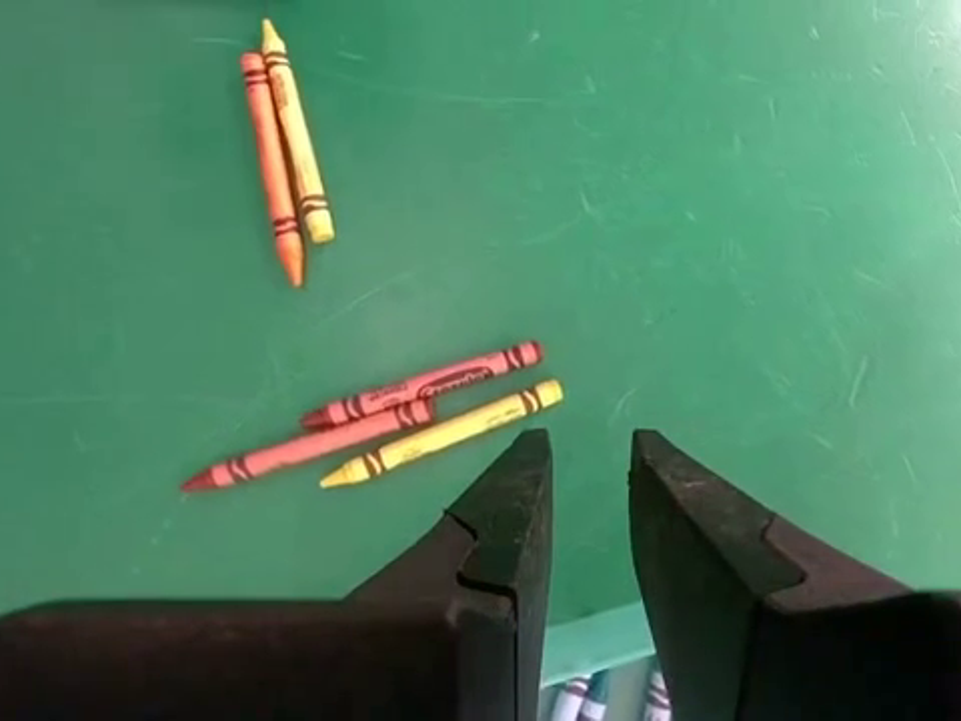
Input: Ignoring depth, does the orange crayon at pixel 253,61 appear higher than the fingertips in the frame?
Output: Yes.
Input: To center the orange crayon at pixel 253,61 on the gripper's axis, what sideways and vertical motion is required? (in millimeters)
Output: You'd move 121 mm left and 74 mm up.
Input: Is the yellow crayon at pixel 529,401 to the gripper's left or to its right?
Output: Pretty sure it's left.
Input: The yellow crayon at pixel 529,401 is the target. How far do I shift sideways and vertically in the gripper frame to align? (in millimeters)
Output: You'd move 15 mm left and 44 mm down.
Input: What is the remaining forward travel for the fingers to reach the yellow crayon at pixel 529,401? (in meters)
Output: Approximately 0.122 m.
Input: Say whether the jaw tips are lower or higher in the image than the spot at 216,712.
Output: The jaw tips are higher in the image.
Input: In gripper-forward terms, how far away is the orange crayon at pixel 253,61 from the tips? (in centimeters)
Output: Something like 17.6 cm.
